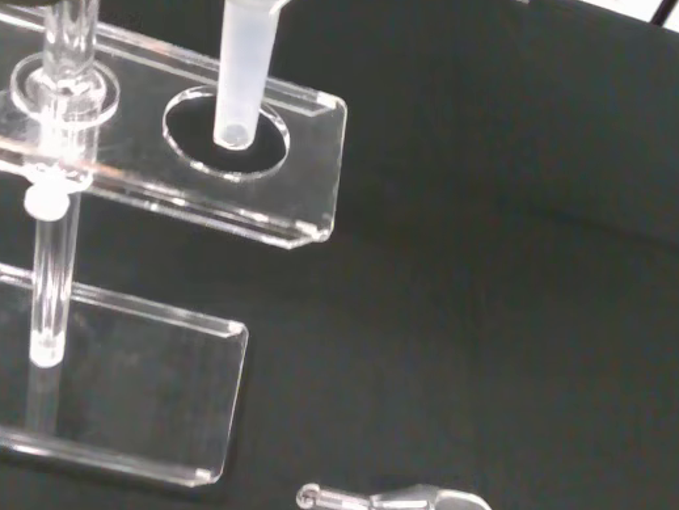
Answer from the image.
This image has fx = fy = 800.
does the rack near 286,197 sit further than 40 cm away from the lens
(yes/no)
No.

Which is the more distant of the spot at 171,505 and the spot at 496,226?
The spot at 496,226.

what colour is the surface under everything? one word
Black

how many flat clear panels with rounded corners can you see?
There are two clear panels in view.

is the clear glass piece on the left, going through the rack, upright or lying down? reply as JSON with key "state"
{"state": "upright"}

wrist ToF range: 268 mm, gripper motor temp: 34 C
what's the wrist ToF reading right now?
The wrist ToF sensor reads 268 mm.

